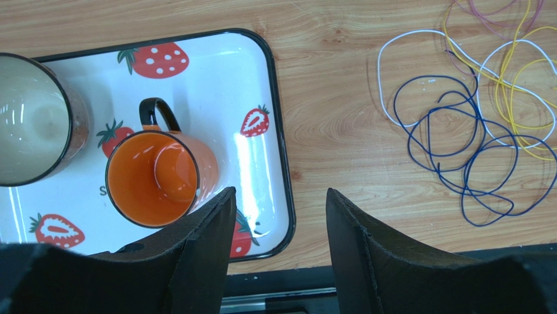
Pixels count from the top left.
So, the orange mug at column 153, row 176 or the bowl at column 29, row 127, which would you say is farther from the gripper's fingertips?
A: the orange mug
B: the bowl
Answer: B
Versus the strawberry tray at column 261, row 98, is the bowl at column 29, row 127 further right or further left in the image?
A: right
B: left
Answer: B
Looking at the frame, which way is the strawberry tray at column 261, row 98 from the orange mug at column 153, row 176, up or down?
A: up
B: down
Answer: A
